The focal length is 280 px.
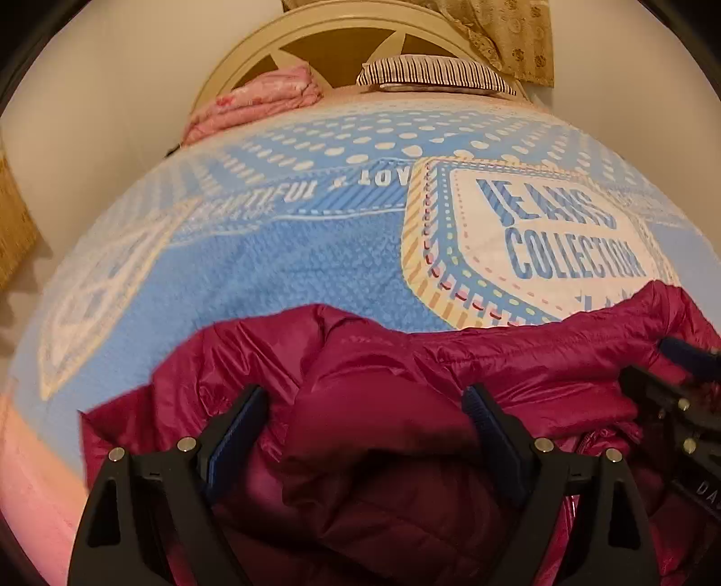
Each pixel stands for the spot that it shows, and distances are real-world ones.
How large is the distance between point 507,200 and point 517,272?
0.346 ft

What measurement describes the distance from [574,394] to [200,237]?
32.9 cm

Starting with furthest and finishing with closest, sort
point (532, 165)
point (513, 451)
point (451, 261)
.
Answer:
point (532, 165) → point (451, 261) → point (513, 451)

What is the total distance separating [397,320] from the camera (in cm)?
15.9

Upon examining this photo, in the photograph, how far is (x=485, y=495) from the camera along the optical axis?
0.232 feet

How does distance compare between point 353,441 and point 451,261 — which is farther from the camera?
point 451,261

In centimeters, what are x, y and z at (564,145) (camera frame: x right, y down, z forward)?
(40.4, -33.1, 37.0)

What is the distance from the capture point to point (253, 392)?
93 mm

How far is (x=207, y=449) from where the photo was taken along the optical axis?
2.46 inches

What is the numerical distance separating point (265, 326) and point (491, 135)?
18.97 inches

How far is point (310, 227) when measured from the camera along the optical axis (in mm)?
227

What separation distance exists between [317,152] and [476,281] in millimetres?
327

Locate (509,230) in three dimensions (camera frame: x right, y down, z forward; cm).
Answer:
(12.2, -6.7, 20.2)

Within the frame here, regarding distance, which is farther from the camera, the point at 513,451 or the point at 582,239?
the point at 582,239

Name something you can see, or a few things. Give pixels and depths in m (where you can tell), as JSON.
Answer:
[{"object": "blue blanket", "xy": [280, 261], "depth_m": 0.202}, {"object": "woven basket", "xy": [13, 216]}, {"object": "magenta puffer jacket", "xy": [406, 360], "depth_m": 0.101}, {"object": "cream headboard", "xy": [252, 58]}, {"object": "folded pink quilt", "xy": [261, 99], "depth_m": 0.740}, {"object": "striped pillow", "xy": [433, 74]}]

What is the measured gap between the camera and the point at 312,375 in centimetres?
9.9

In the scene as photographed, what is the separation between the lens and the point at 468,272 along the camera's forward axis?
0.18 metres

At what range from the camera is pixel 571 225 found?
0.20 metres
